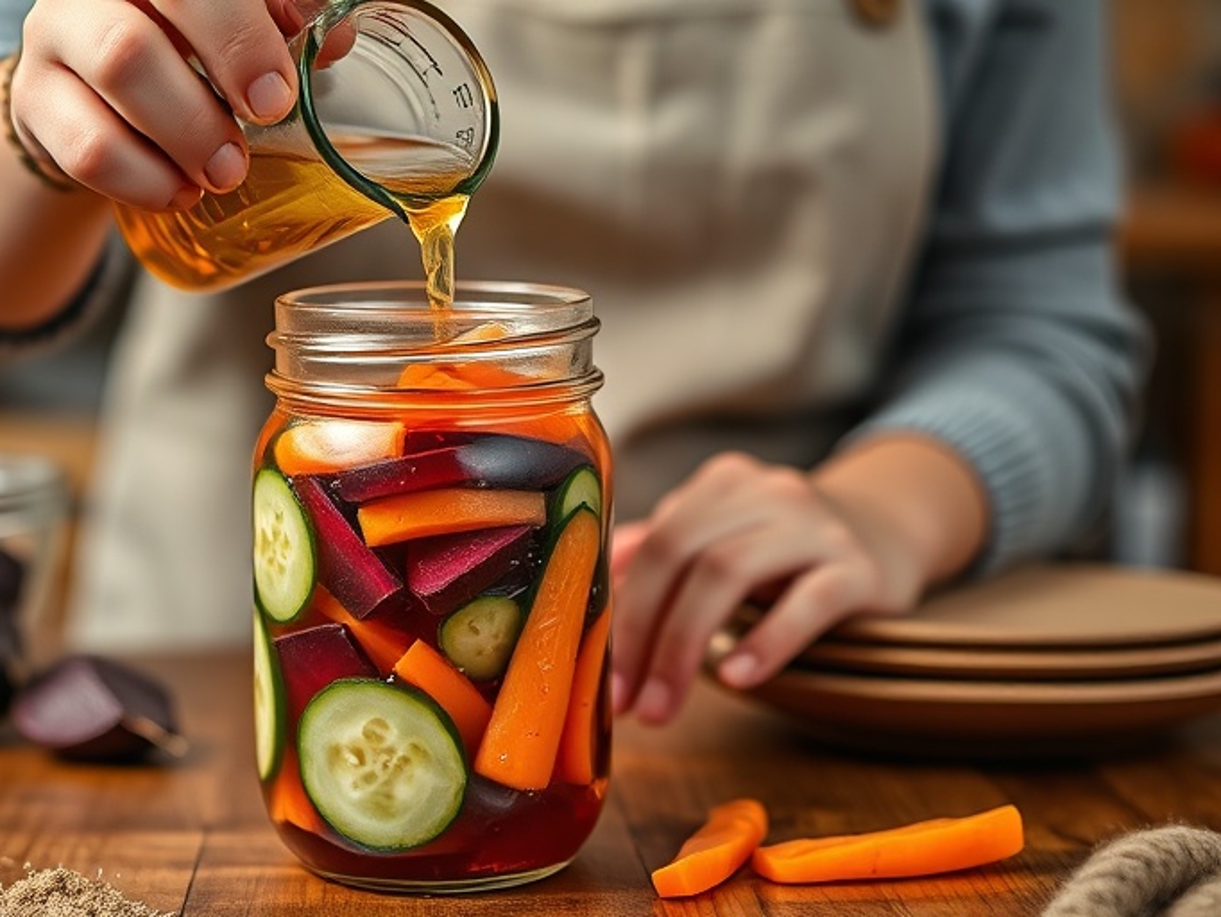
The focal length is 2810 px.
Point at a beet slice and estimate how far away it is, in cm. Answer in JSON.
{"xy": [462, 468], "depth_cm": 71.1}
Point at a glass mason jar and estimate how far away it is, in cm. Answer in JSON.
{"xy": [430, 584], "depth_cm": 70.8}
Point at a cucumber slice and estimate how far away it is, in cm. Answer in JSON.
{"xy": [382, 763], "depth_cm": 71.6}
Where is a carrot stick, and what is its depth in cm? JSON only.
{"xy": [543, 665], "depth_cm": 72.1}
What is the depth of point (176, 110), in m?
0.694
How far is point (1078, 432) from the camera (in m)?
1.064
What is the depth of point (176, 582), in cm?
118.0
